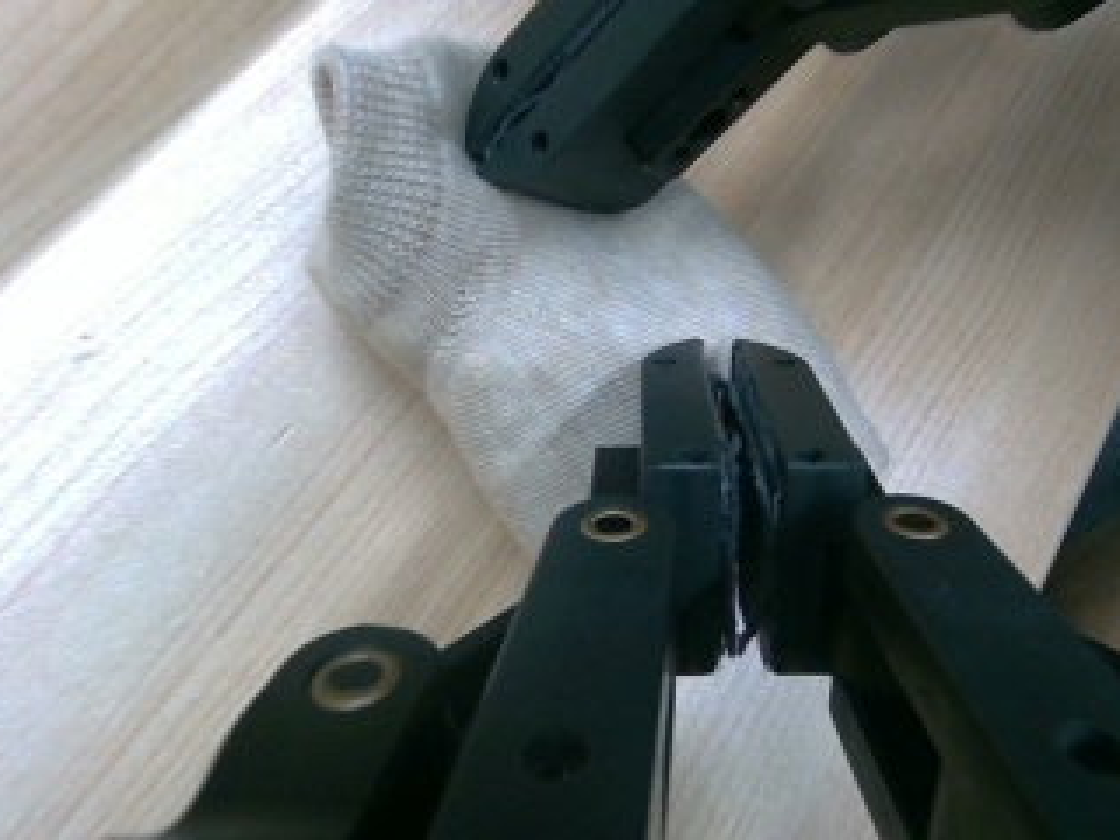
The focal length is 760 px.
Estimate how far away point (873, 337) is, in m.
0.143
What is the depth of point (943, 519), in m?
0.064
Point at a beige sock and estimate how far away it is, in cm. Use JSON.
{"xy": [516, 295], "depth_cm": 9.4}
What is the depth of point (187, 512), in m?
0.110
